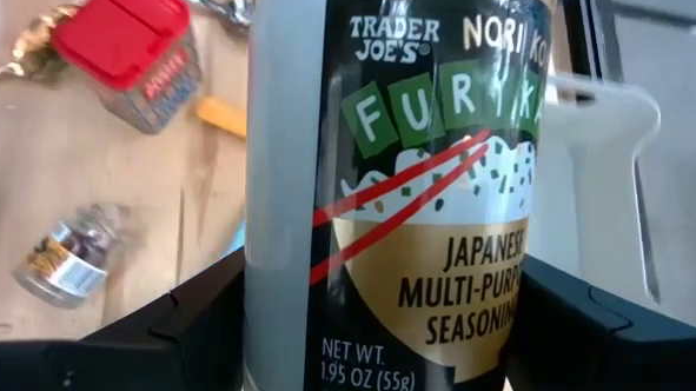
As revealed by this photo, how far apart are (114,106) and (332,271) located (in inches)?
9.80

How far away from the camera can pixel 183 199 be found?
272mm

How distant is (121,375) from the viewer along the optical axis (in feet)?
0.145

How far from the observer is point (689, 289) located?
1.476 m

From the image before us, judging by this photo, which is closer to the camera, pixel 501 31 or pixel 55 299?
pixel 501 31

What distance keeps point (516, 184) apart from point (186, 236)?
248mm

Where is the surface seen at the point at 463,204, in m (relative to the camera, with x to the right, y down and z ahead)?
(0.019, 0.001, 0.063)

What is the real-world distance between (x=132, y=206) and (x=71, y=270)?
6.2cm

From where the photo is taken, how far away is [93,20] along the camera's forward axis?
20.1 cm

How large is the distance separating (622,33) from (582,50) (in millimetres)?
1686

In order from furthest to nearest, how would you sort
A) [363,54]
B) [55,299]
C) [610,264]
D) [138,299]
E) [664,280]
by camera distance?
1. [664,280]
2. [610,264]
3. [138,299]
4. [55,299]
5. [363,54]

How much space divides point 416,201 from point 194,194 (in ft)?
0.806

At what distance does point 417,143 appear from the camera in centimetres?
6.1

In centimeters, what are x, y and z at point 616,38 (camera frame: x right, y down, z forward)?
(114.5, -67.0, 165.1)

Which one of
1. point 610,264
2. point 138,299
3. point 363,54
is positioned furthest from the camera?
point 610,264

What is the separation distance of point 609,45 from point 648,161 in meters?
0.514

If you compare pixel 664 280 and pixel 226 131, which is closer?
pixel 226 131

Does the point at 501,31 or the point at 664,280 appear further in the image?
the point at 664,280

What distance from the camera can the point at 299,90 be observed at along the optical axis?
0.064 meters

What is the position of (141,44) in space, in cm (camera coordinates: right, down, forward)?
(-11.3, -8.3, 20.6)

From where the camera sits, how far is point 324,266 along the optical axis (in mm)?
65

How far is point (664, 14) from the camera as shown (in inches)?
69.41

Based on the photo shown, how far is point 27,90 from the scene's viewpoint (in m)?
0.259
